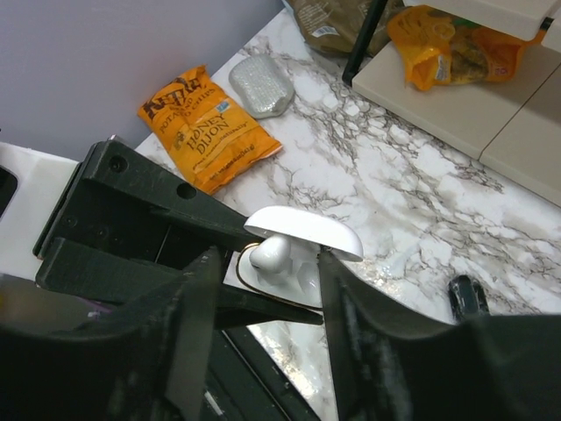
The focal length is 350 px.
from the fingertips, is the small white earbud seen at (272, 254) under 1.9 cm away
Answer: yep
